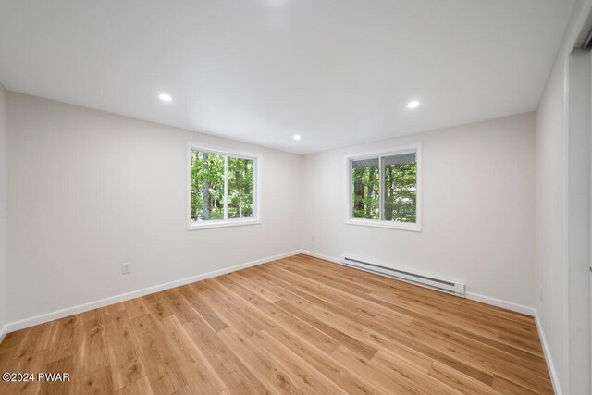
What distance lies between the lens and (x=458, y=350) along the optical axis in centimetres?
188

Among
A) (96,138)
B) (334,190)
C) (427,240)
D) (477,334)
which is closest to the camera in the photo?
(477,334)

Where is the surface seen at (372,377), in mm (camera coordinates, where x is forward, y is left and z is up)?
(1588, -563, -1330)

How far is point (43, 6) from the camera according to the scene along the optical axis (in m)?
1.19

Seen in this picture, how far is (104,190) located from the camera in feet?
8.66

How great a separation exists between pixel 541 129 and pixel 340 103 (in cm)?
198

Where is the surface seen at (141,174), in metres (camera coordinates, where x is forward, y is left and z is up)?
(2.94, 2.10, 0.32)

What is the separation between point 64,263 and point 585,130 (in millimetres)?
4491

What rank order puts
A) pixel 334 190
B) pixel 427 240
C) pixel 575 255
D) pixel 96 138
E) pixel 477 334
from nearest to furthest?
pixel 575 255 → pixel 477 334 → pixel 96 138 → pixel 427 240 → pixel 334 190

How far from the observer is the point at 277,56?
63.9 inches

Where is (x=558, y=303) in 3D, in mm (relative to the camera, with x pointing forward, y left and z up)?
(1468, -1788, -725)

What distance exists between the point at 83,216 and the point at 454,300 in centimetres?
470

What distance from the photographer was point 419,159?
11.0ft

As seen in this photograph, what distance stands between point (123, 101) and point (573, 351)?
4.12m

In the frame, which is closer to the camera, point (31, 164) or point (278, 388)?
point (278, 388)

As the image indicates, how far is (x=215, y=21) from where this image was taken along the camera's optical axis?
4.26ft

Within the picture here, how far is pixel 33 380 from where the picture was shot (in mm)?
1559

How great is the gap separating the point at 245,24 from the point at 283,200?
3.62 m

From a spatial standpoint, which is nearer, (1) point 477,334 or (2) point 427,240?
(1) point 477,334

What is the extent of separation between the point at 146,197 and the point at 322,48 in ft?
9.43

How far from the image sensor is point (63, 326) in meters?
2.21

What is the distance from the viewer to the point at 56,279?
235 centimetres

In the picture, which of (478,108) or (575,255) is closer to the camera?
(575,255)
